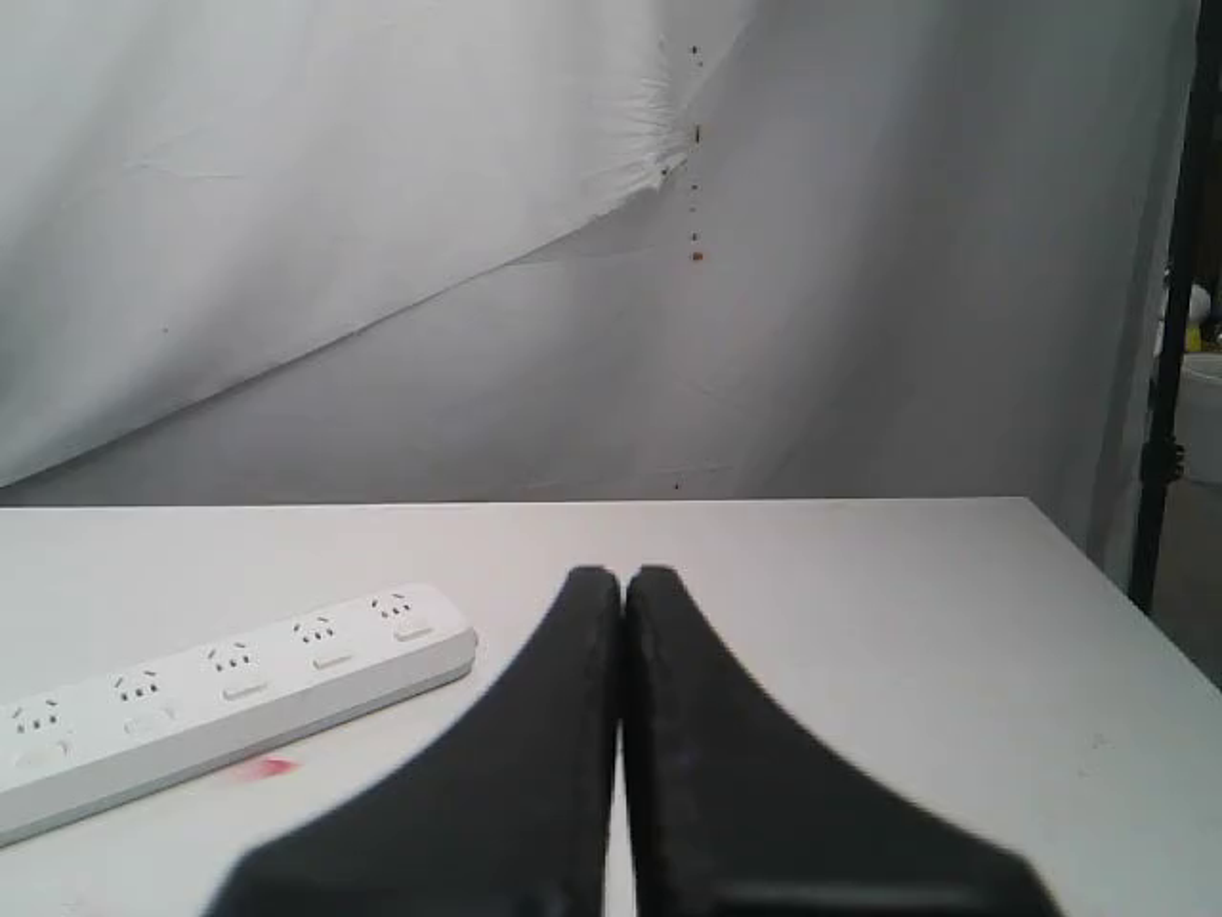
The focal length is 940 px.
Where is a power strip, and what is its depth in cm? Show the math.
Location: (212, 698)
Opposite edges: (203, 644), (244, 757)
Size in pixels = sqrt((244 - 203)**2 + (757 - 644)**2) = 120 px
Actual size ~ 6.0 cm
Depth = focal length * actual size / size in pixels = 940 * 6.0 / 120 = 47.0 cm
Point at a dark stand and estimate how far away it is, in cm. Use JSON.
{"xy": [1165, 383], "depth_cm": 89.1}
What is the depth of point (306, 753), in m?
0.450
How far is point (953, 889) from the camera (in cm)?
5.2
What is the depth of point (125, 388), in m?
0.949
